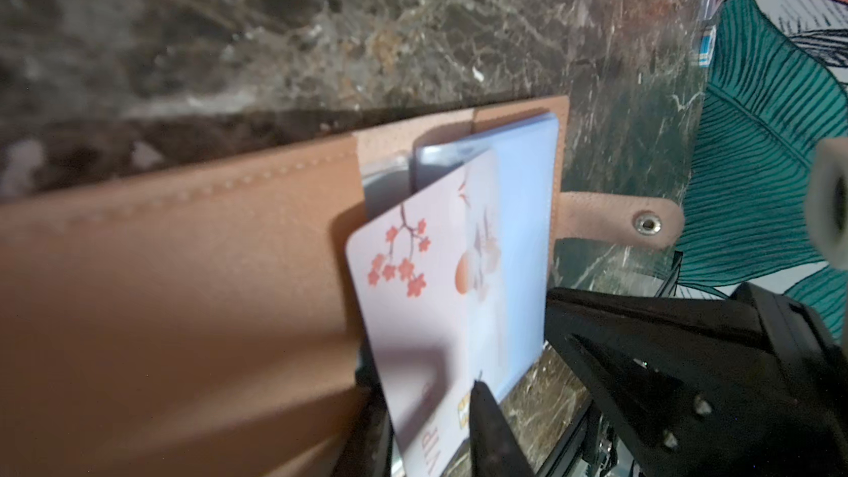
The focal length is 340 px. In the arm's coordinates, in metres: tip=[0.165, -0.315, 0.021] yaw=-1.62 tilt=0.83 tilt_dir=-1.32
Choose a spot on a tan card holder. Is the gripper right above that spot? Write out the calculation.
Tan card holder: pixel (158, 329)
Going straight down, the gripper lands at: (423, 403)
Offset right in the image: about -0.051 m
Offset up in the image: about 0.043 m
Image right, in the arm's axes = (cos(yaw), sin(yaw)) = (cos(-1.62), sin(-1.62)) = (-0.049, -0.999)
Image up, in the arm's axes = (-sin(yaw), cos(yaw)) = (0.999, -0.049)
Move = offset right * image right + offset up * image up = -0.051 * (-0.049, -0.999) + 0.043 * (0.999, -0.049) = (0.045, 0.049) m
Target = tip + move = (0.165, -0.315) + (0.045, 0.049) = (0.210, -0.266) m
Length of the move = sqrt(0.045^2 + 0.049^2) = 0.067 m
Lined up (within 0.02 m)? 0.067 >= 0.02, so no
